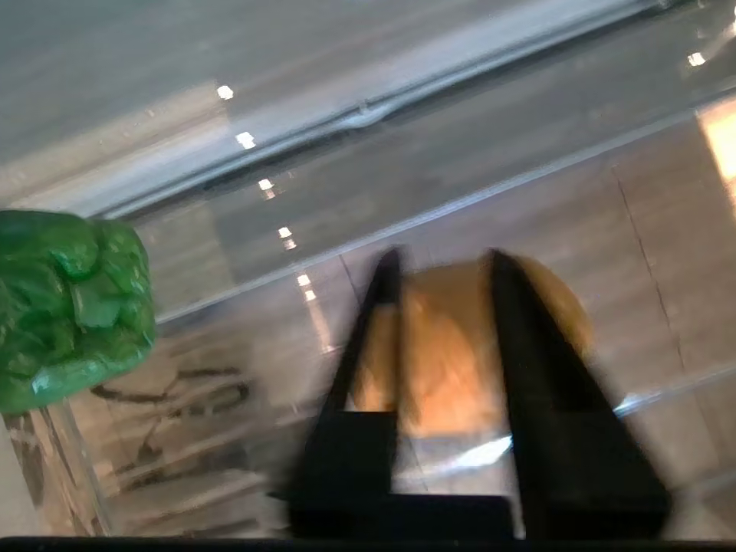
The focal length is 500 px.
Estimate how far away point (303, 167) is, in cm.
27.7
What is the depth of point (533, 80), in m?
0.278
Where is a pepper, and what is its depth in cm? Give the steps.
Pixel: (28, 307)
Endpoints: (34, 210), (34, 409)
Size in the image = 409 − 210 = 199 px
Physical size ≈ 6.9 cm
Depth = focal length × physical size ÷ size in the image = 500 × 6.9 ÷ 199 = 17.3 cm
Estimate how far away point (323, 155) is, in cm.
27.7
